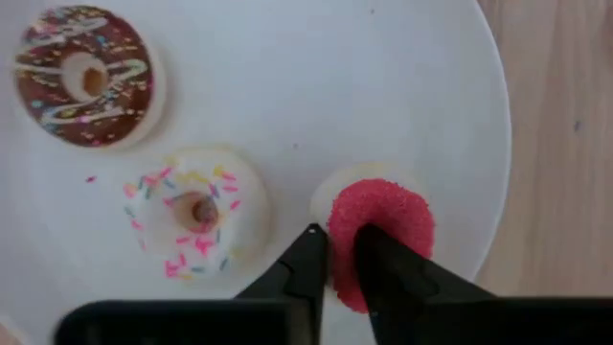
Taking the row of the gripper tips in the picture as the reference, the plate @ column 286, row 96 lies above it.
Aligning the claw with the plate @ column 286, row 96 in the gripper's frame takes 19 millimeters left and 43 millimeters up.
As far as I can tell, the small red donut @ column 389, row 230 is 95 millimeters from the camera.
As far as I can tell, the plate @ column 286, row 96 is 119 millimeters from the camera.
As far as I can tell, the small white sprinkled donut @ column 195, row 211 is 111 millimeters from the camera.
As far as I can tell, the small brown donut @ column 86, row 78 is 103 millimeters from the camera.
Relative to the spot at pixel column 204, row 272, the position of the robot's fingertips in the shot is higher.
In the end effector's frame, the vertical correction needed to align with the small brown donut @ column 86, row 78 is 51 millimeters up.
